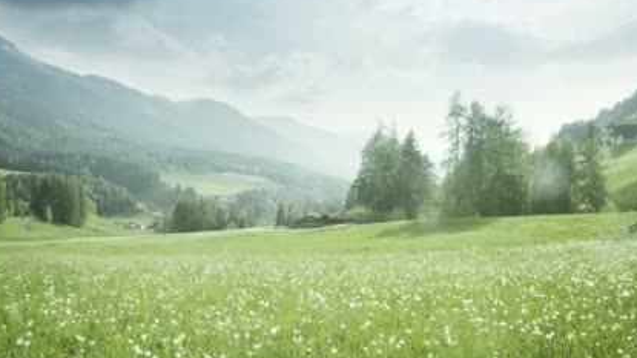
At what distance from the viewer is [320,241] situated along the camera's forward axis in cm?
4443

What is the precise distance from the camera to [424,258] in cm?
2118

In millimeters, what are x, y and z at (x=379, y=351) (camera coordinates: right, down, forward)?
(824, 2339, 5568)

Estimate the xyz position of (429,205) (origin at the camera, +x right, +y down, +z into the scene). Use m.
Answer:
(21.16, 4.98, 78.49)

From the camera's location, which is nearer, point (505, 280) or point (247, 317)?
point (247, 317)

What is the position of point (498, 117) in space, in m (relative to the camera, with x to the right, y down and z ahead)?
(27.03, -9.34, 61.59)

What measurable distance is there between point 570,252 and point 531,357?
1788cm

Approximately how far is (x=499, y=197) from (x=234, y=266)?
5477cm

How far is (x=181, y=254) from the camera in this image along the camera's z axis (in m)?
33.4

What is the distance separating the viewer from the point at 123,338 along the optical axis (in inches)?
248

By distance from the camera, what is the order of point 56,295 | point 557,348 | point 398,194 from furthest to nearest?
1. point 398,194
2. point 56,295
3. point 557,348

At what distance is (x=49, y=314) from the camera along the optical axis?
25.7ft

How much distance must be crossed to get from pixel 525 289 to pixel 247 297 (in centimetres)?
709

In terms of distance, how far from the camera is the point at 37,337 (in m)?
6.40

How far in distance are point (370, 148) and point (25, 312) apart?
71788 mm

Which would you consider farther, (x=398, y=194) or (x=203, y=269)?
(x=398, y=194)

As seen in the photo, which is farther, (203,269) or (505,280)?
(203,269)

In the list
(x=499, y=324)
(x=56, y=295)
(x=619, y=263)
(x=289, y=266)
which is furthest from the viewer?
(x=289, y=266)

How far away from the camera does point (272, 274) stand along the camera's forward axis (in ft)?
49.7

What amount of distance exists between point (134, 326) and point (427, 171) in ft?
254

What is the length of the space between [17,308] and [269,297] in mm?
5513

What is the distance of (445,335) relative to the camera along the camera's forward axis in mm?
6506

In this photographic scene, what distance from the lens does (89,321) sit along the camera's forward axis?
7.34 meters
